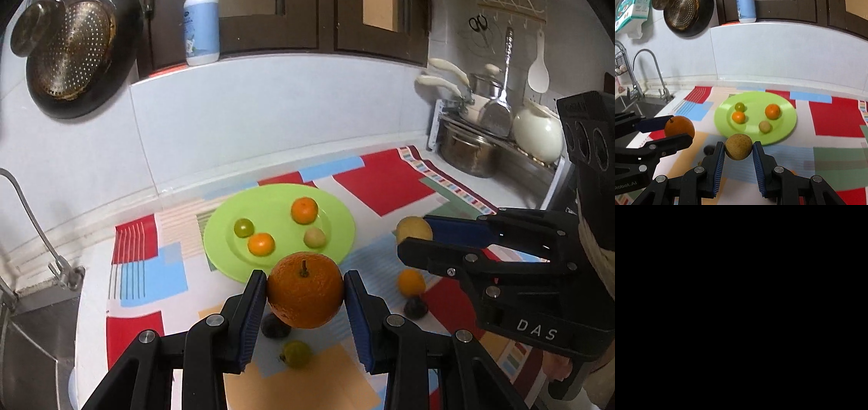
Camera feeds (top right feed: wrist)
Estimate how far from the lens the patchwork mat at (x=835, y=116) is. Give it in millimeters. approximately 314 millimeters
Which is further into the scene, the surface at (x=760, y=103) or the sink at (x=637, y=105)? the sink at (x=637, y=105)
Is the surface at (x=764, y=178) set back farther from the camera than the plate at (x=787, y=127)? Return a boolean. false
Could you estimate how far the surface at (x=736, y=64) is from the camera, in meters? approximately 0.444 meters
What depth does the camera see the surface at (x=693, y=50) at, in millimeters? approximately 452 millimeters
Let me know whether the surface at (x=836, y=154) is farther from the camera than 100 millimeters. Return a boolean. true
